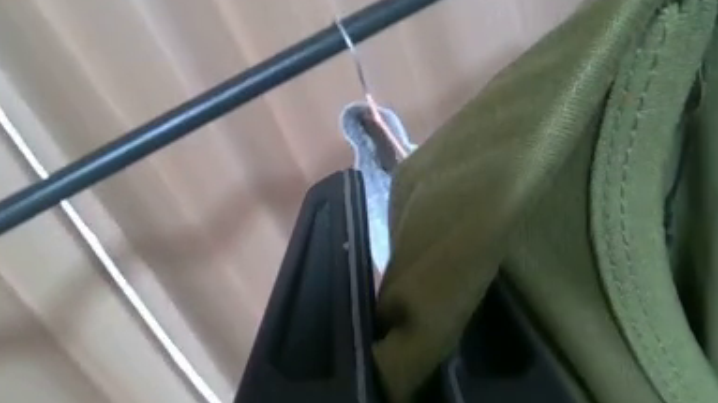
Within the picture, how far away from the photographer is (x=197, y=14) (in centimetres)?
65.6

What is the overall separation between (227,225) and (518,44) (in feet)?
1.493

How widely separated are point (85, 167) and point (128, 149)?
3.3 cm

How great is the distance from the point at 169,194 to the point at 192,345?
0.652 feet

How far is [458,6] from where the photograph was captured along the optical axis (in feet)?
2.564

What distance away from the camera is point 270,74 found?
0.435m

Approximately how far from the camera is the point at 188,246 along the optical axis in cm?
77.2

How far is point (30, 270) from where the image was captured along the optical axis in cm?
68.7

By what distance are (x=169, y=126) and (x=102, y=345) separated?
0.448m

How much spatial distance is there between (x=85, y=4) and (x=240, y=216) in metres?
0.297

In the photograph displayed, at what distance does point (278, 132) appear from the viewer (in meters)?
0.743

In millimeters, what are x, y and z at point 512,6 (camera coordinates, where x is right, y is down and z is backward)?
(202, -254, -810)

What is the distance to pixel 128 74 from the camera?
650 mm

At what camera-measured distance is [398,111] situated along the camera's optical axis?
821 mm

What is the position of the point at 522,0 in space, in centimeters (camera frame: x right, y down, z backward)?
(21.5, -26.2, -81.2)

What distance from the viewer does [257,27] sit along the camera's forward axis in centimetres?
68.7

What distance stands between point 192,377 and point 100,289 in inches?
7.29

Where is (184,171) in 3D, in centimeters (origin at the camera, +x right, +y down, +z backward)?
(-20.6, -3.6, -72.6)
